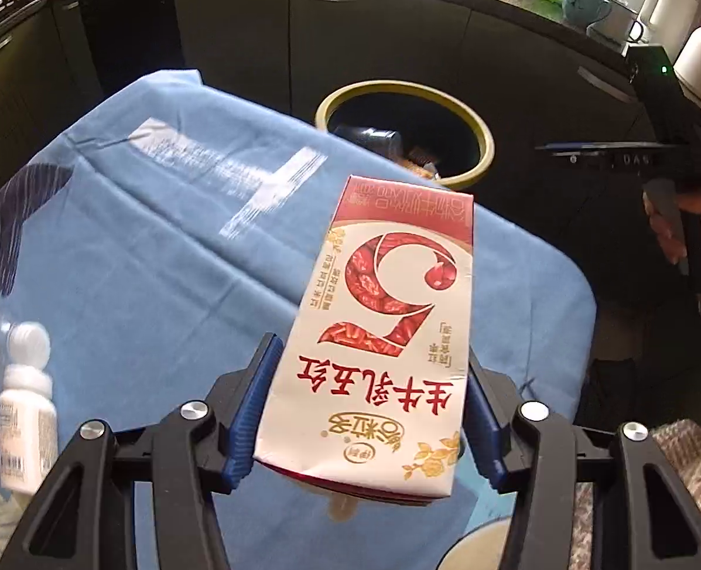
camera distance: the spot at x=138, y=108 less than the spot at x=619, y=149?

no

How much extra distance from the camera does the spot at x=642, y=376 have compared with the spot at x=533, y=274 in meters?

approx. 0.64 meters

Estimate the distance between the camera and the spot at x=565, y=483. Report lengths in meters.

approx. 0.05 meters

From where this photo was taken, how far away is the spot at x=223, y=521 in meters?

approx. 0.16 meters

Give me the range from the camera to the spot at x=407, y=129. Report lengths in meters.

approx. 0.52 meters

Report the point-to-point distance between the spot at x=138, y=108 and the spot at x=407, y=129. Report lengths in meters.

approx. 0.39 meters

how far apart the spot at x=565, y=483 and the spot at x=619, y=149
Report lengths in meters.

approx. 0.23 meters

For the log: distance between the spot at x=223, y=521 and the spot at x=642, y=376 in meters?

approx. 1.30 meters

